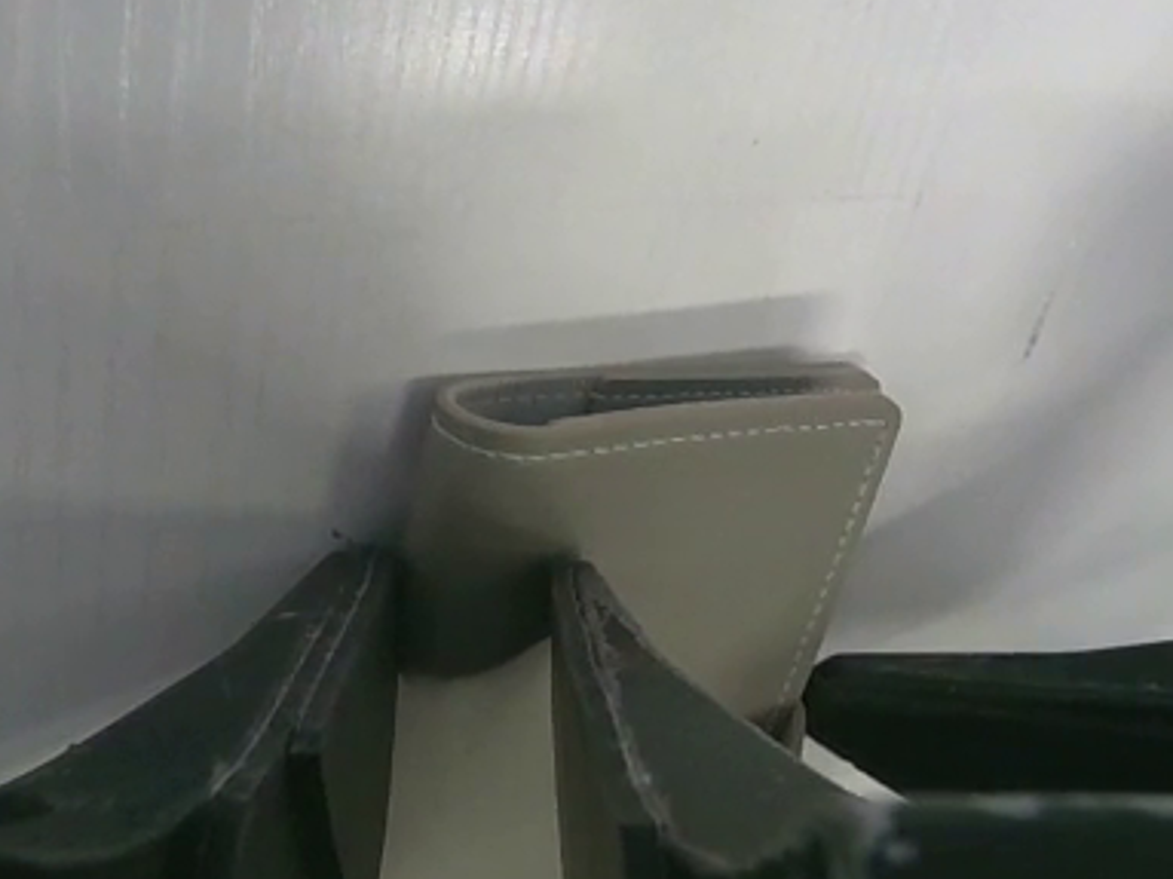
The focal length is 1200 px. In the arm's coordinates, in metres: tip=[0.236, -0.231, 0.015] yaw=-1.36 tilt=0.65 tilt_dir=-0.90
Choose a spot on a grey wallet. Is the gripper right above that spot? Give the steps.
Grey wallet: pixel (715, 488)
Spot straight below the gripper: (475, 570)
Error right in the picture ≈ 0.030 m
Error up in the picture ≈ 0.007 m
Picture right, in the arm's axes = (cos(yaw), sin(yaw)) = (cos(-1.36), sin(-1.36)) = (0.209, -0.978)
Picture up, in the arm's axes = (-sin(yaw), cos(yaw)) = (0.978, 0.209)
Move = error right × picture right + error up × picture up = 0.030 × (0.209, -0.978) + 0.007 × (0.978, 0.209) = (0.013, -0.028) m
Goal = tip + move = (0.236, -0.231) + (0.013, -0.028) = (0.249, -0.259) m
Distance to move = √(0.013² + (-0.028)²) = 0.031 m
Lined up (within 0.02 m)? 0.031 ≥ 0.02, so no
